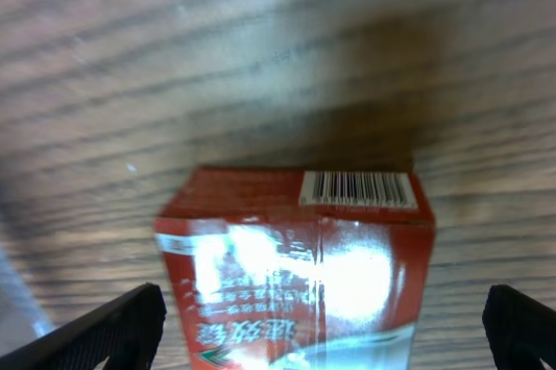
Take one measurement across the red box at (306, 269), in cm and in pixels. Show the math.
Real span ≈ 6.6 cm
Edge pixels: (167, 267), (426, 272)
Apparent span = √((426 - 167)² + (272 - 267)²) = 259 px
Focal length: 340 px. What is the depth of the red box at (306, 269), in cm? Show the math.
Distance = focal length × real span / apparent span = 340 × 6.6 / 259 = 8.7 cm
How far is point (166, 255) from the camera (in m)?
0.085
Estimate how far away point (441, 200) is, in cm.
11.1
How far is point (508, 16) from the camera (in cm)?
8.7
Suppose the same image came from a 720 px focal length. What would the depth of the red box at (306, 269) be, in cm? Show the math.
Distance = focal length × real span / apparent span = 720 × 6.6 / 259 = 18.3 cm
